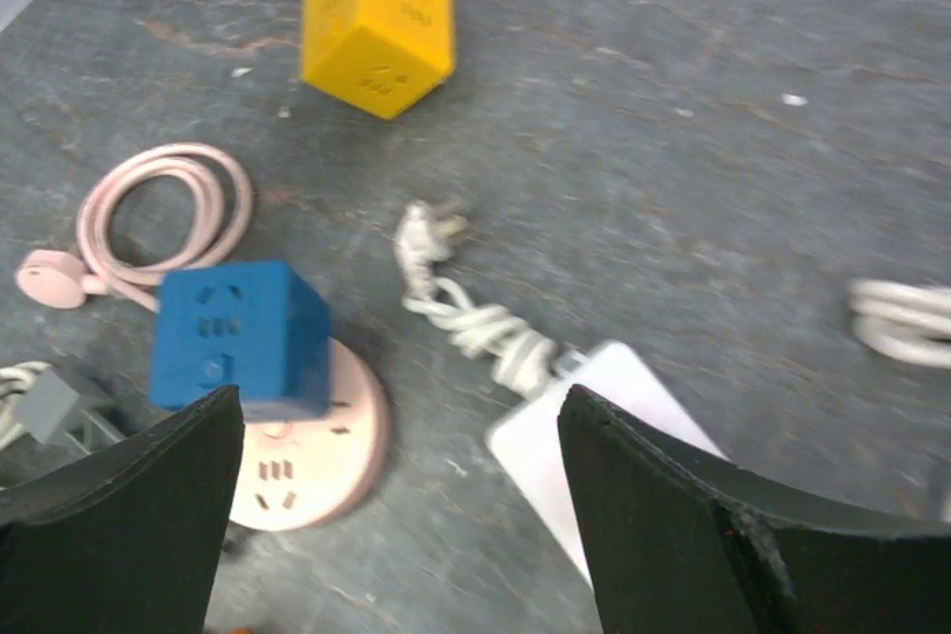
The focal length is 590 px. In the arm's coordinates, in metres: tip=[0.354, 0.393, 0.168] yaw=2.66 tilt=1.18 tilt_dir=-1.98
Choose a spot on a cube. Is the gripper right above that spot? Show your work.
Cube: at (375, 41)
Spot straight below the gripper: (456, 450)
Error right in the image ≈ -0.029 m
Error up in the image ≈ 0.191 m
Image right, in the arm's axes = (cos(yaw), sin(yaw)) = (cos(2.66), sin(2.66)) = (-0.886, 0.463)
Image up, in the arm's axes = (-sin(yaw), cos(yaw)) = (-0.463, -0.886)
Move = error right × image right + error up × image up = -0.029 × (-0.886, 0.463) + 0.191 × (-0.463, -0.886) = (-0.063, -0.183) m
Goal = tip + move = (0.354, 0.393) + (-0.063, -0.183) = (0.291, 0.210) m
Length of the move = √((-0.063)² + (-0.183)²) = 0.194 m
Lined up (within 0.02 m)? 0.194 ≥ 0.02, so no
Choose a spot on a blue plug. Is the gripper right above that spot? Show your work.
Blue plug: at (242, 317)
Spot straight below the gripper: (456, 450)
Error right in the image ≈ -0.078 m
Error up in the image ≈ 0.047 m
Image right, in the arm's axes = (cos(yaw), sin(yaw)) = (cos(2.66), sin(2.66)) = (-0.886, 0.463)
Image up, in the arm's axes = (-sin(yaw), cos(yaw)) = (-0.463, -0.886)
Move = error right × image right + error up × image up = -0.078 × (-0.886, 0.463) + 0.047 × (-0.463, -0.886) = (0.047, -0.078) m
Goal = tip + move = (0.354, 0.393) + (0.047, -0.078) = (0.401, 0.315) m
Length of the move = √(0.047² + (-0.078)²) = 0.091 m
Lined up (within 0.02 m)? 0.091 ≥ 0.02, so no
